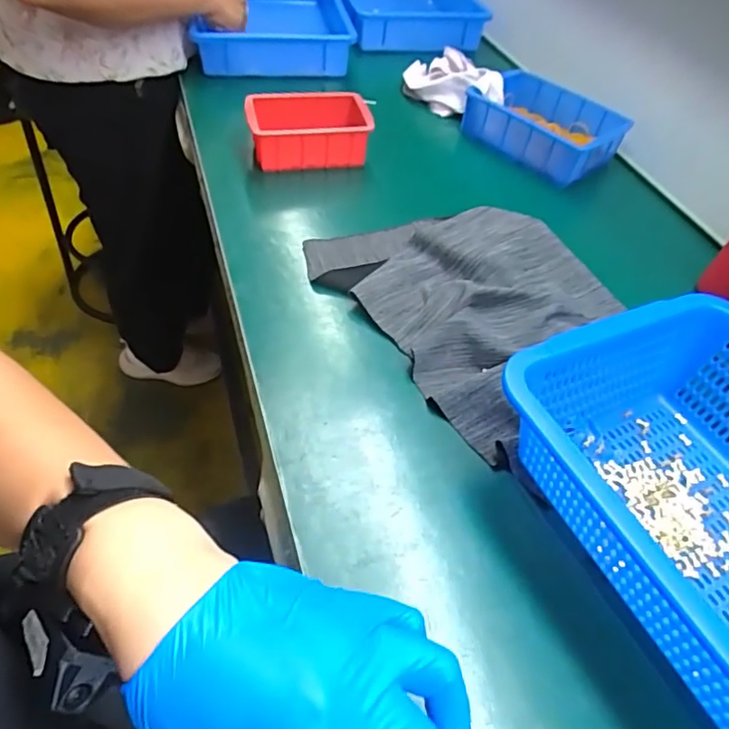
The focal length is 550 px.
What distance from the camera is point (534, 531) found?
40.6cm

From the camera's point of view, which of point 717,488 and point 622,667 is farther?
point 717,488

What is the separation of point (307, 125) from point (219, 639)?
609 mm

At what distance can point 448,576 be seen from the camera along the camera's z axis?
1.247ft

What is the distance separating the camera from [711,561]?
39.1cm

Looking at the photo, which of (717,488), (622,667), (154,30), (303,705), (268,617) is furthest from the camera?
(154,30)

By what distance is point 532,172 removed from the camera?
2.450ft

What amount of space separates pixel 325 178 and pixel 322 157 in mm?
27

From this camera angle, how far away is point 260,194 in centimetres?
67.7

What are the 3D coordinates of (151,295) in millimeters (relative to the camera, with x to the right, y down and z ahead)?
(-601, -195, 1560)

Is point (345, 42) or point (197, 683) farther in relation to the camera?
point (345, 42)

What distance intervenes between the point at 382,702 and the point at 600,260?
71.0 centimetres

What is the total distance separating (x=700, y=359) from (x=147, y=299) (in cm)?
144.1

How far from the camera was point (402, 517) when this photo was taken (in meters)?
0.405

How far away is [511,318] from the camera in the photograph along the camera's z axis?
514 millimetres

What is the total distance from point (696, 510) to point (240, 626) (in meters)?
0.360

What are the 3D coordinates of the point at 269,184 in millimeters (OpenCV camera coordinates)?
(-118, -224, 688)

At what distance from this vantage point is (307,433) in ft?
1.443

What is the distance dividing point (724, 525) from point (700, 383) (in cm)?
11.7

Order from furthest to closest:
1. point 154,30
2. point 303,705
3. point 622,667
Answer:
1. point 154,30
2. point 622,667
3. point 303,705

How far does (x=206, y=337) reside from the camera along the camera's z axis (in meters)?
1.498

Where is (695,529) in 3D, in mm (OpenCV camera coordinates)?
(243, 121, 406)

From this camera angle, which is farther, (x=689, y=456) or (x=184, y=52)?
(x=184, y=52)
